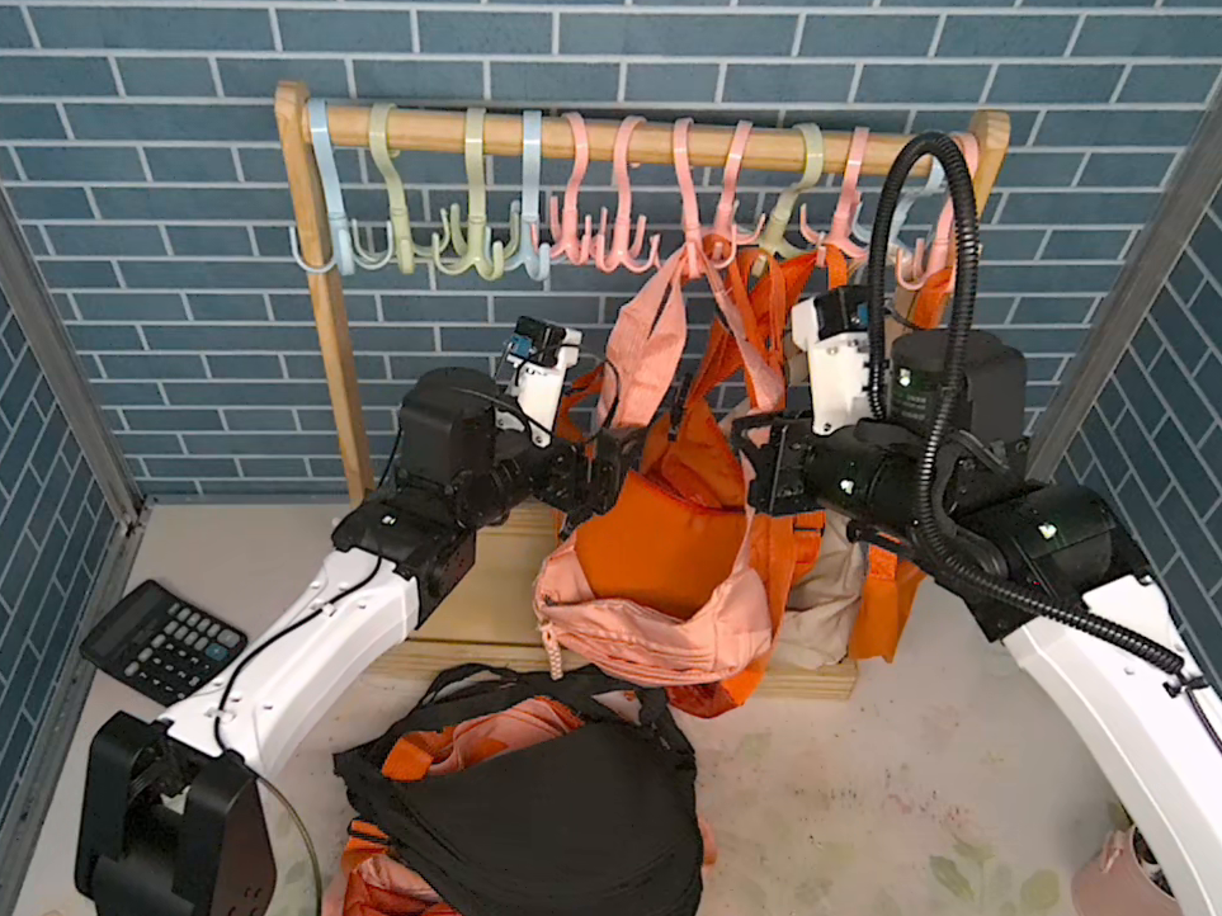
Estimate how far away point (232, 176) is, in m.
0.931
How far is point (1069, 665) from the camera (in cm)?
47.2
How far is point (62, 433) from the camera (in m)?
1.131
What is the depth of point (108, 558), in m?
1.230
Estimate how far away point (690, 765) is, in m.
0.957
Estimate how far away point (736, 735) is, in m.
1.008
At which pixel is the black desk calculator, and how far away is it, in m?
(152, 642), 1.057 m
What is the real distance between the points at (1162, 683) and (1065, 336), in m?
0.767
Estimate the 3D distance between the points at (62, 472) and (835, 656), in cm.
91.7
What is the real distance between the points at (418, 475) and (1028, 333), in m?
0.799
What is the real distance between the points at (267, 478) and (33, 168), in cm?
44.5
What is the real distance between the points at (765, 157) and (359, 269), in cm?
33.2
